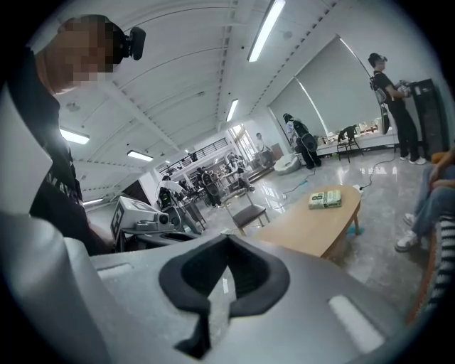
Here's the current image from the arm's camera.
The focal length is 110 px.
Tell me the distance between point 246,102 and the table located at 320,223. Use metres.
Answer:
4.480
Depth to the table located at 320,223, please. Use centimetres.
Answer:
53.1
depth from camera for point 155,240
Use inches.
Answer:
4.6
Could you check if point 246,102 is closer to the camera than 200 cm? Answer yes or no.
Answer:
no
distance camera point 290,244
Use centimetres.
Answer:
54.2
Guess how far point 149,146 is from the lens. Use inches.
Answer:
117.2
